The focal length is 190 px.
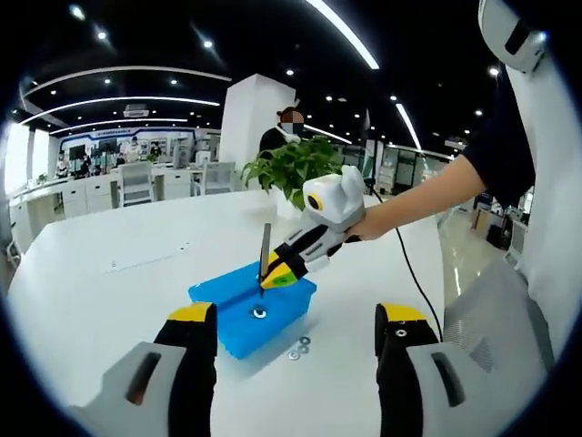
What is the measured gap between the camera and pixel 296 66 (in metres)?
2.653

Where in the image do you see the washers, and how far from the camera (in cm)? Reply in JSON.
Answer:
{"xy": [304, 349], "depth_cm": 22.3}

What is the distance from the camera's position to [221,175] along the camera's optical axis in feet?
8.434

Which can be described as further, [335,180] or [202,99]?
[202,99]

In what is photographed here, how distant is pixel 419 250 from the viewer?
1.908ft

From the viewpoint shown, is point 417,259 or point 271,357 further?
point 417,259

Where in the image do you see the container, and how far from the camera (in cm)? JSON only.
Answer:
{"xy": [226, 309], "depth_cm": 27.6}

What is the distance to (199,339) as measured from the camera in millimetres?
67

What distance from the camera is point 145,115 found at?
386.6cm

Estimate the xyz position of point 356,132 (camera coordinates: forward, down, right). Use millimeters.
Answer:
(5028, -2545, 1809)

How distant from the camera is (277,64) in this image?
8.597 feet

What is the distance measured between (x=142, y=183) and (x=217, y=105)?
367.5 cm

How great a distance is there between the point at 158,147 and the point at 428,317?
6.557 metres

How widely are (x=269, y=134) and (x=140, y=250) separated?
1399mm

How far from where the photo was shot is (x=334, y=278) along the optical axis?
40.9cm

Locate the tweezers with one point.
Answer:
[265, 250]

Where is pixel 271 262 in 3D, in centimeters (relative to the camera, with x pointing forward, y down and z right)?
(26.8, 6.1, -3.4)

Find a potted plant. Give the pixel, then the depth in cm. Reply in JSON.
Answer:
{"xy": [296, 167], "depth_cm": 63.0}

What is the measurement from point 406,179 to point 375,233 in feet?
19.337

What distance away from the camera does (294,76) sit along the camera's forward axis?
3.031 m

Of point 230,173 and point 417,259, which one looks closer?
point 417,259
